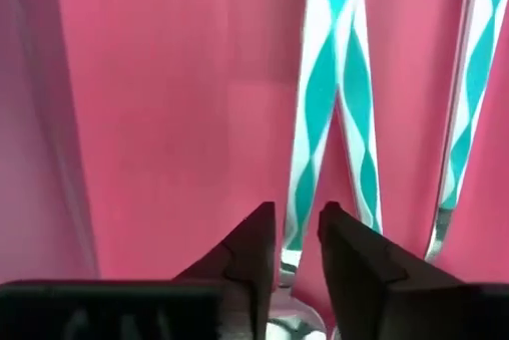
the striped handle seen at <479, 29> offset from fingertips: right 2.1 in, then up 2.3 in, then forward 0.3 in
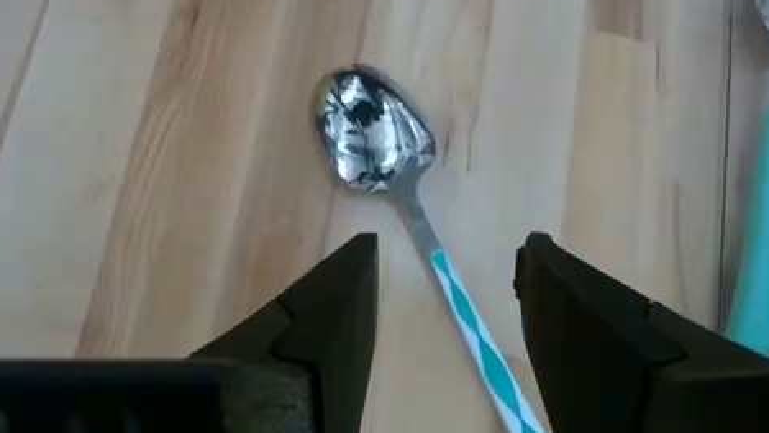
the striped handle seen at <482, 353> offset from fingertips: right 0.9 in, then down 3.1 in, then forward 2.6 in
